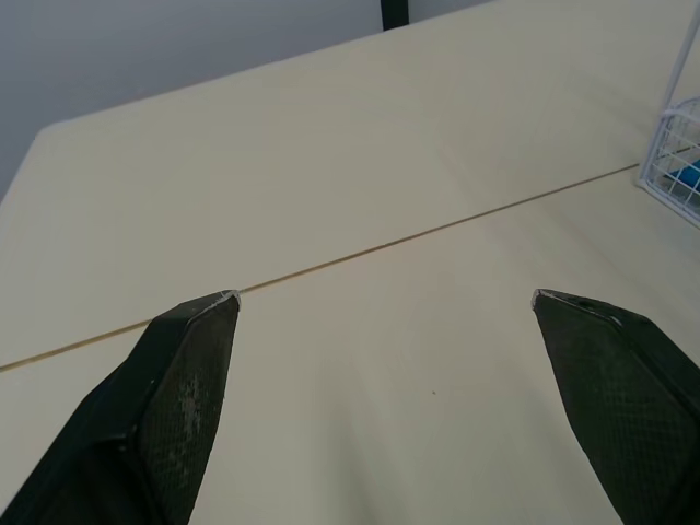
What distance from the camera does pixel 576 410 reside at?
0.276 feet

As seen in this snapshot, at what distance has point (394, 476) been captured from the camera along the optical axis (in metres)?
0.20

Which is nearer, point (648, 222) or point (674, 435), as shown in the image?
point (674, 435)

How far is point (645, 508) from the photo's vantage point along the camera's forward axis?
0.213ft

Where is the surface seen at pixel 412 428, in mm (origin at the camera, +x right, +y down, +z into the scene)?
(28, 80, 210)

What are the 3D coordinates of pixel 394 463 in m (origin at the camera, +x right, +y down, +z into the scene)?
(0.019, 0.093, 0.201)

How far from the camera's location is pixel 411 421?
0.21 meters

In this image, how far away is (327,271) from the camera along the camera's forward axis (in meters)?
0.29

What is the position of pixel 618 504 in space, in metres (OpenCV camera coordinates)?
(0.044, 0.040, 0.071)

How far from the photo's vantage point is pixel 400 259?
0.29m

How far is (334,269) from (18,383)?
0.21 metres

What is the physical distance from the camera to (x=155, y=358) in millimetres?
65

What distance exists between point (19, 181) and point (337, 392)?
45.6 centimetres

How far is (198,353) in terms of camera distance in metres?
0.07

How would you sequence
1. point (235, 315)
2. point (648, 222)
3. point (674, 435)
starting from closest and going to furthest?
point (674, 435) < point (235, 315) < point (648, 222)

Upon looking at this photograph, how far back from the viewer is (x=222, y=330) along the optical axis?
0.09 meters

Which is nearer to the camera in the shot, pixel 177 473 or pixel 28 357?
pixel 177 473

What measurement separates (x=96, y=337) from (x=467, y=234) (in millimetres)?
258

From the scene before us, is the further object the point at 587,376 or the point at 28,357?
the point at 28,357

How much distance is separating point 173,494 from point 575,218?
0.29m

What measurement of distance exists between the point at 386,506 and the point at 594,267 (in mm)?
181

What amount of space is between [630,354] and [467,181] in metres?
0.28

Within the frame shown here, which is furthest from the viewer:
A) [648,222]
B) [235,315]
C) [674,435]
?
[648,222]
